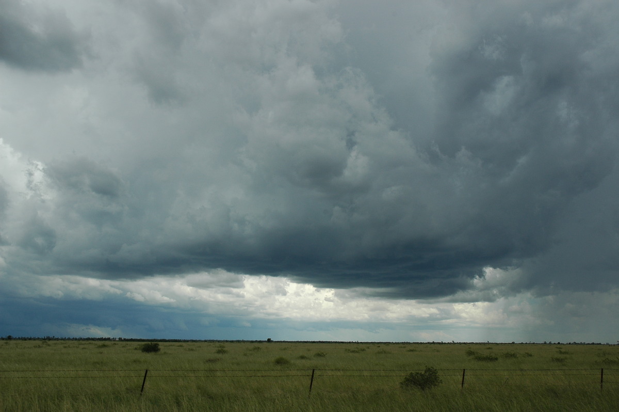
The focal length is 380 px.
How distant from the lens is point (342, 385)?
2217 centimetres

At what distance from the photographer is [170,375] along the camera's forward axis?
26328mm

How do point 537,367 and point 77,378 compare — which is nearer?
point 77,378

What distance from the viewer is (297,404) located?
15.8m

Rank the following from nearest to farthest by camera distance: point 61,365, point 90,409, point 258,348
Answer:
point 90,409 < point 61,365 < point 258,348

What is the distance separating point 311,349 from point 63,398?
61098 millimetres

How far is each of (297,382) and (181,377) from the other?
26.4ft

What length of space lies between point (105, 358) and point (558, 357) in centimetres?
5539

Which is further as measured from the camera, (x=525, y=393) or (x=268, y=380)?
(x=268, y=380)

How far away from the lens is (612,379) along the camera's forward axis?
1045 inches

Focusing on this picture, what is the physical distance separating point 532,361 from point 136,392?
143ft

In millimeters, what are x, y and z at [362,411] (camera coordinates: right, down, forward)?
(2071, 8052, 15023)

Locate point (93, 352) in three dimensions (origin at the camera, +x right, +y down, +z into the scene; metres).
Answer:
(-29.41, 19.99, 52.25)

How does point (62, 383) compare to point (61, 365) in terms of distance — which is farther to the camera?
point (61, 365)

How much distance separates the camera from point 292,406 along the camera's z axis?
51.1 feet

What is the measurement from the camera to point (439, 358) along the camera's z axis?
49.0 meters

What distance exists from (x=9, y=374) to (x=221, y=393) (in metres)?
16.6

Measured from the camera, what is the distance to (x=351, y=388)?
827 inches

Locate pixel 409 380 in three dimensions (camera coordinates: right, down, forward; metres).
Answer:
(5.66, 9.91, 21.77)

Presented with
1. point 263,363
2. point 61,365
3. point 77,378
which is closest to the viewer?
point 77,378

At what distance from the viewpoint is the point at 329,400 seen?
1698cm

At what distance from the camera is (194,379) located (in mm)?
23656

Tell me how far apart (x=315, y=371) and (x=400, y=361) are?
16067mm
